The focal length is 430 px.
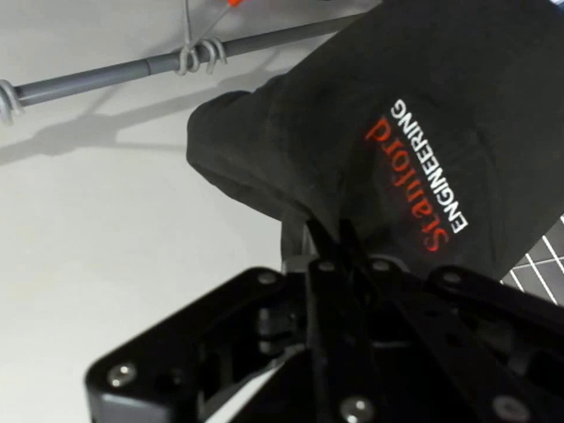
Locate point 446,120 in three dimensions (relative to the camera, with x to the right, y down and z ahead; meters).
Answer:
(0.065, -0.036, 0.175)

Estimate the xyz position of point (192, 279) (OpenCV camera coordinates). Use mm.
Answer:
(-149, 115, 712)

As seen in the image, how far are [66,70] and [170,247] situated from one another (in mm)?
397

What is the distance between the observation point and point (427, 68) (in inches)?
7.02

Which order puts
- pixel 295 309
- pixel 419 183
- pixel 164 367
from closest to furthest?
pixel 164 367 < pixel 295 309 < pixel 419 183

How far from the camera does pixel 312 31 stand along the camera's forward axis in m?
0.952

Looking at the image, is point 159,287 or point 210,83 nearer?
point 159,287

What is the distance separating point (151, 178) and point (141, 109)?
0.155 metres

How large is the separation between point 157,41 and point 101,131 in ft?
0.966

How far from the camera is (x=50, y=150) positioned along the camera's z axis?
2.272ft

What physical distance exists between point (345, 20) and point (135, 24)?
0.481m

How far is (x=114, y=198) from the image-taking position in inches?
28.04

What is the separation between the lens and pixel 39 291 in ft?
1.978

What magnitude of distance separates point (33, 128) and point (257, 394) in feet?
2.482

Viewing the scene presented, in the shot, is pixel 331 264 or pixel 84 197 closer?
pixel 331 264

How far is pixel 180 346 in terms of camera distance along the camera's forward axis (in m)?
0.092

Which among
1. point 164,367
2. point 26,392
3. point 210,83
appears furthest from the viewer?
point 210,83

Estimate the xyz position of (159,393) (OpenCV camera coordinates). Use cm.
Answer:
(-2.5, 3.6, 8.5)

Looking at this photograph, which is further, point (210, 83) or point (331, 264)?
point (210, 83)

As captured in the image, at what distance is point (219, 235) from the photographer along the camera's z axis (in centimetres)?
76.9

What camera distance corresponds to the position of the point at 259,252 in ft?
2.589

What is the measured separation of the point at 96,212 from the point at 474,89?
2.096 feet

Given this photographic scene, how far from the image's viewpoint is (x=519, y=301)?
0.115 m
